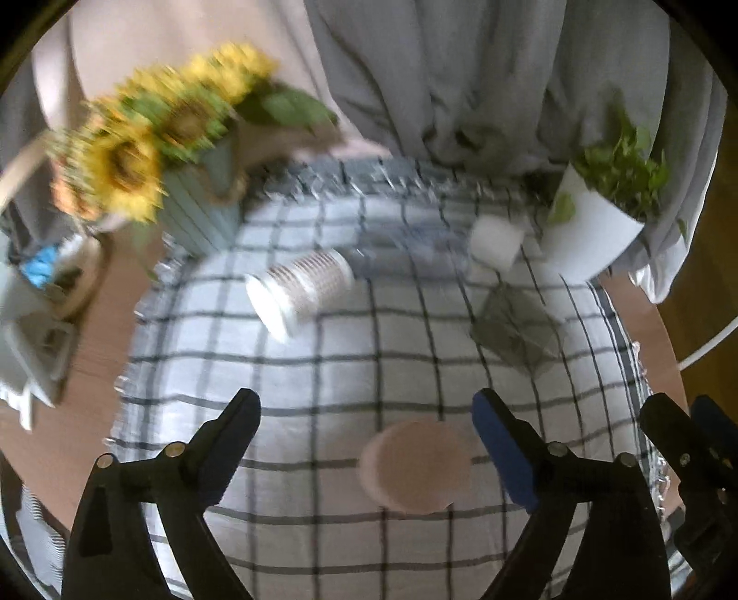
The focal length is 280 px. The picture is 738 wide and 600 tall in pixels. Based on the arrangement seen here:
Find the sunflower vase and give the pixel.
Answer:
(199, 213)

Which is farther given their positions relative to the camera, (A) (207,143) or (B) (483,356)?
(B) (483,356)

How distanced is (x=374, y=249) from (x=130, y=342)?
1.106 ft

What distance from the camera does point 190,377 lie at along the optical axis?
0.26 metres

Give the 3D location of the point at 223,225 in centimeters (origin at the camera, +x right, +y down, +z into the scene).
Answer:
(-18.0, -11.1, 32.0)

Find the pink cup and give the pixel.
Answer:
(416, 466)

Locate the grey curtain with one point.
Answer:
(461, 69)

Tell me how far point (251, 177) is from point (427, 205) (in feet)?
0.93

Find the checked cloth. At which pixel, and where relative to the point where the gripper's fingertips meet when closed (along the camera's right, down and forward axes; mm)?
[323,369], offset (-39, 21, 136)

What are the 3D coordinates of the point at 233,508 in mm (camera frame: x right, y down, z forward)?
(-120, 179, 193)

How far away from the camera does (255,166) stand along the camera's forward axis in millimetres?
390

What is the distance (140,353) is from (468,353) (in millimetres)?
382

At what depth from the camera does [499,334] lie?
0.930ft

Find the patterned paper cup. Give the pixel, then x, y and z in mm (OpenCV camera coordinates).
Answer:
[300, 291], at (-58, -18, 252)

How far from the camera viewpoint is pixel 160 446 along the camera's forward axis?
214mm

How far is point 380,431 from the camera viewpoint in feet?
0.78

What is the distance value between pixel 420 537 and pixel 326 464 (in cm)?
10.9

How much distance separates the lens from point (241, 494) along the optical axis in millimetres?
200

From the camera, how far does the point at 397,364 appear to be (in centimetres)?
27.1

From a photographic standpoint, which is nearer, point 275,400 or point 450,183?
point 275,400

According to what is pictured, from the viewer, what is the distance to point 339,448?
228 mm
